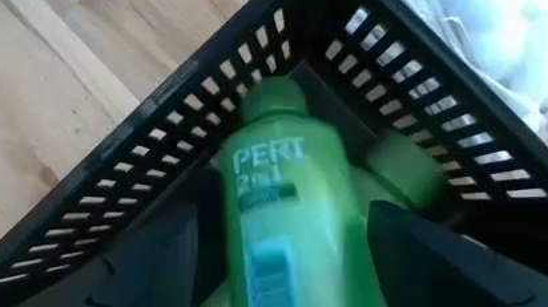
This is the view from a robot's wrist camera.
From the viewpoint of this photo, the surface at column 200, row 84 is 4 inches away.
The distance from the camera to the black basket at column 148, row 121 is 4 inches.
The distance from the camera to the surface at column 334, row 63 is 6 inches.
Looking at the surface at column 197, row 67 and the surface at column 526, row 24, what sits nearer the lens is the surface at column 197, row 67.
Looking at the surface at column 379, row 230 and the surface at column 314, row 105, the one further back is the surface at column 314, row 105.
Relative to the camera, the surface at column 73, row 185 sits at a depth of 4 inches.
